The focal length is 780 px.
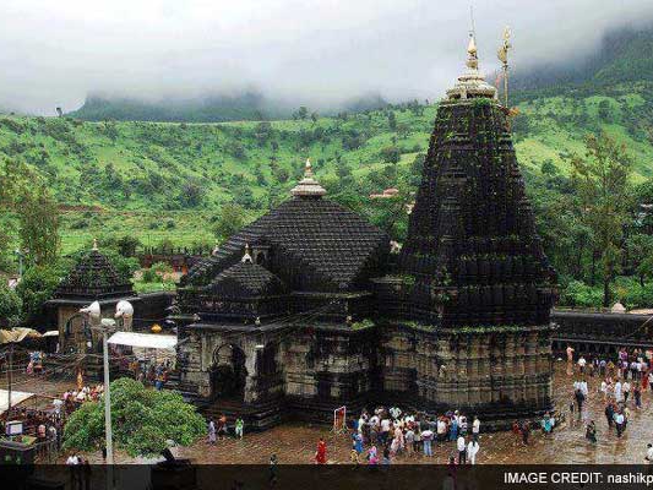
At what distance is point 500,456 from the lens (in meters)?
23.3

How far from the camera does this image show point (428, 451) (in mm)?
23737

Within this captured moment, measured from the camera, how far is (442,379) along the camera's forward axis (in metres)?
25.6

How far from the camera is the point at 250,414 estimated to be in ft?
85.4

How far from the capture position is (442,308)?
25675 mm

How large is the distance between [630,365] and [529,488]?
1484cm

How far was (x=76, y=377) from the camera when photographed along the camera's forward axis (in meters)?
33.6

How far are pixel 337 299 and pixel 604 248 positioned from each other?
83.9ft

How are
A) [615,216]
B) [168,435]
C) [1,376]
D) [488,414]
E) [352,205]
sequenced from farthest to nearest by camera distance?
[352,205] → [615,216] → [1,376] → [488,414] → [168,435]

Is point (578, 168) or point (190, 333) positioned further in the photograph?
point (578, 168)

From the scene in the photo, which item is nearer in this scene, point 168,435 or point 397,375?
point 168,435

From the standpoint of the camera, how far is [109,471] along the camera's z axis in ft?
60.7

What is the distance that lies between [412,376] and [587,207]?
28834 millimetres

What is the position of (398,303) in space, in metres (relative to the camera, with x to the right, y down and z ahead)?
(2.58, 2.08, 27.88)

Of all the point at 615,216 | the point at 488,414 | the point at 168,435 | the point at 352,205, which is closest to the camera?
the point at 168,435

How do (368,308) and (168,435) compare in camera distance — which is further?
(368,308)

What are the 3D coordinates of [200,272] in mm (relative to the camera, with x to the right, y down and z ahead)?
(-4974, 1087, 30746)

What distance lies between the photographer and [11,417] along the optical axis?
24492 millimetres

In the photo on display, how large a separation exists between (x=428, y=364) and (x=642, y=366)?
10902 mm

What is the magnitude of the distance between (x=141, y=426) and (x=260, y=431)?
24.8 ft

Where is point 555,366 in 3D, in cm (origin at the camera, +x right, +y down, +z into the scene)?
(1035, 551, 3526)

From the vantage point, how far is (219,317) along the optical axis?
2701cm

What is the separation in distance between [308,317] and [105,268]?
541 inches
